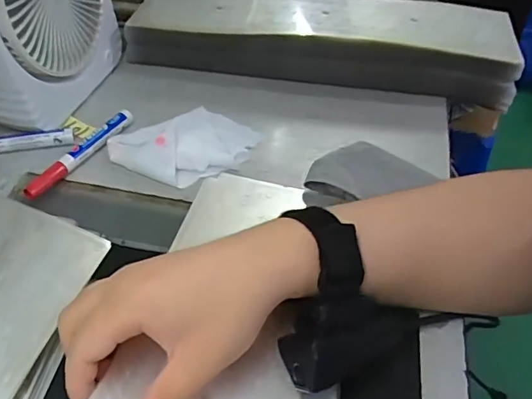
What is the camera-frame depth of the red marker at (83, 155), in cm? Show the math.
Edges: (26, 196), (130, 113)
Physical size across the line of sight ≈ 13.0 cm
Size in pixels = √((130 - 26)² + (196 - 113)²) = 133 px
Focal length ≈ 490 px
Distance = focal length × physical size / size in pixels = 490 × 13.0 / 133 = 47.9 cm
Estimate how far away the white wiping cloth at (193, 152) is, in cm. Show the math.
Edges: (125, 167), (247, 126)
Physical size across the line of sight ≈ 12.6 cm
Size in pixels = √((247 - 125)² + (167 - 126)²) = 129 px
Distance = focal length × physical size / size in pixels = 490 × 12.6 / 129 = 47.9 cm
